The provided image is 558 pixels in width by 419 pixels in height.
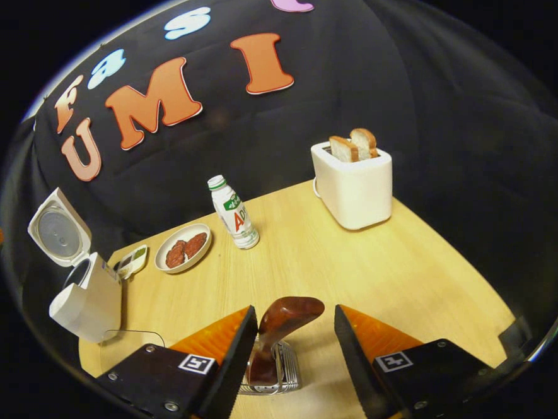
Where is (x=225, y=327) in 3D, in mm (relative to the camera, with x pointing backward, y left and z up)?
(-105, 36, -84)

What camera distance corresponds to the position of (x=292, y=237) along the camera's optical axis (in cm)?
44.2

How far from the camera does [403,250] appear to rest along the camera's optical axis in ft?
0.993

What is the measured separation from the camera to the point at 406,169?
0.713 meters

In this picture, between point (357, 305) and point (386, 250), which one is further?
point (386, 250)

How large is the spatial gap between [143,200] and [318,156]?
701 millimetres

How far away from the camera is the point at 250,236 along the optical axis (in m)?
0.444

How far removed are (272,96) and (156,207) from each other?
0.641 metres

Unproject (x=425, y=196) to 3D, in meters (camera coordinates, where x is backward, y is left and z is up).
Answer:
(-0.708, -0.631, 0.075)

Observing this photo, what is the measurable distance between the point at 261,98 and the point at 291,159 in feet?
0.872

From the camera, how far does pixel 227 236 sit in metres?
0.535

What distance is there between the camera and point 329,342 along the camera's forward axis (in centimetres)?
20.9

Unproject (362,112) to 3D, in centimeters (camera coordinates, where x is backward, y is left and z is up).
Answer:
(-59.0, -28.2, 39.0)

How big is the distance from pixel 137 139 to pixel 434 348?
2.799 ft

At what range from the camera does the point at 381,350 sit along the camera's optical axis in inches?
2.71

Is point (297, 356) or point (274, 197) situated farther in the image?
point (274, 197)

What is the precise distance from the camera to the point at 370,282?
0.902 ft

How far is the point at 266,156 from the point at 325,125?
23.4 cm

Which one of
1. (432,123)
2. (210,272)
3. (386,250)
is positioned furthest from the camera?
(432,123)

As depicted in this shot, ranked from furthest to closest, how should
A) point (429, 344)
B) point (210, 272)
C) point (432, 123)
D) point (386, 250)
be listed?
1. point (432, 123)
2. point (210, 272)
3. point (386, 250)
4. point (429, 344)

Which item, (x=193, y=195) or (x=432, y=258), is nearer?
(x=432, y=258)

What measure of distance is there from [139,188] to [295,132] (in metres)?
0.633

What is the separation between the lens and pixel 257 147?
64.7 centimetres
